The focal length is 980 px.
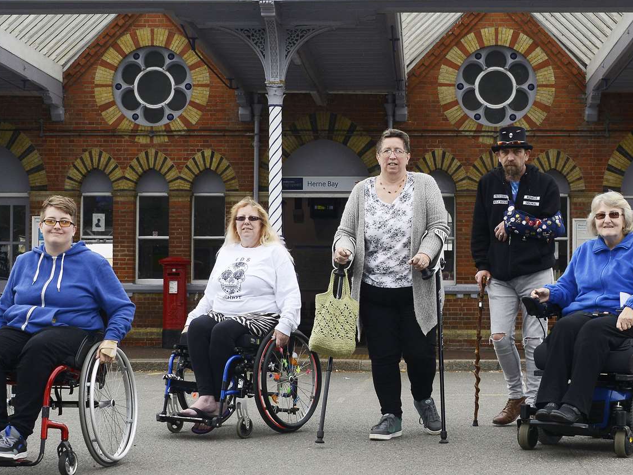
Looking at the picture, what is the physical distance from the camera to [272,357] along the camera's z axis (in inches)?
279

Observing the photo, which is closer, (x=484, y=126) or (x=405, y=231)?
(x=405, y=231)

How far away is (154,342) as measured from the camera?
1692cm

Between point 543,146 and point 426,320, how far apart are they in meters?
10.6

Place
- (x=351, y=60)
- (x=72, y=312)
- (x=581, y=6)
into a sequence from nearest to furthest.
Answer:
(x=72, y=312) < (x=581, y=6) < (x=351, y=60)

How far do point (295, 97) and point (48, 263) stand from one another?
11171 mm

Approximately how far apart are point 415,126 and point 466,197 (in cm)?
148

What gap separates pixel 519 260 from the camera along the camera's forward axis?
277 inches

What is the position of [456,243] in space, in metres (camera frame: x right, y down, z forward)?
(2.37, 0.09, 16.71)

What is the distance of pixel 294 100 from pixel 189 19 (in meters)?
4.94

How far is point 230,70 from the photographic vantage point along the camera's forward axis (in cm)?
1539

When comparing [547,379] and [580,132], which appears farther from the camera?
[580,132]

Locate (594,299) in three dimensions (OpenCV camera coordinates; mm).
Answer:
(1817, 402, 6417)

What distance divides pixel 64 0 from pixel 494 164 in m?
7.86

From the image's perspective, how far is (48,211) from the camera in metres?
5.98

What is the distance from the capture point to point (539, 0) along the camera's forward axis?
443 inches

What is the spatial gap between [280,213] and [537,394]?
6944 mm

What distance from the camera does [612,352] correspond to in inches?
239

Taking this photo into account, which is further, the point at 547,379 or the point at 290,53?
the point at 290,53

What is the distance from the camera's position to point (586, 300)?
254 inches

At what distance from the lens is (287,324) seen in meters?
6.95

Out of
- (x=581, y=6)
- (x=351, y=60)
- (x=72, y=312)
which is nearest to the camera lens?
(x=72, y=312)

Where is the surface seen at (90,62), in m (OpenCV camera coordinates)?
(-3.93, -3.04, 17.10)
